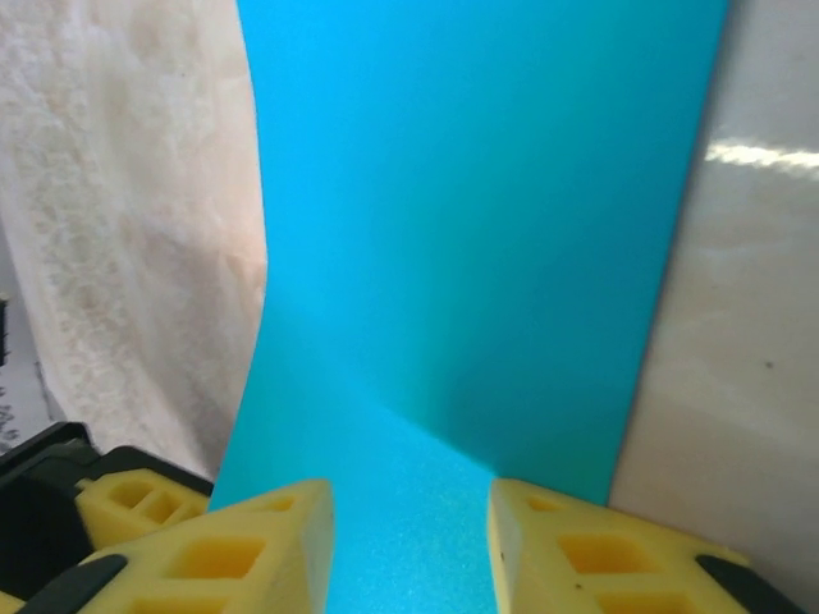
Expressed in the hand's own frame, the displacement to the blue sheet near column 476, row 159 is 1.0 cm to the right, 6.0 cm up and 1.1 cm forward.
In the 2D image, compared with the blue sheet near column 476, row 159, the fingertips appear lower.
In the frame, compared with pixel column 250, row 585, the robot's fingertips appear higher.
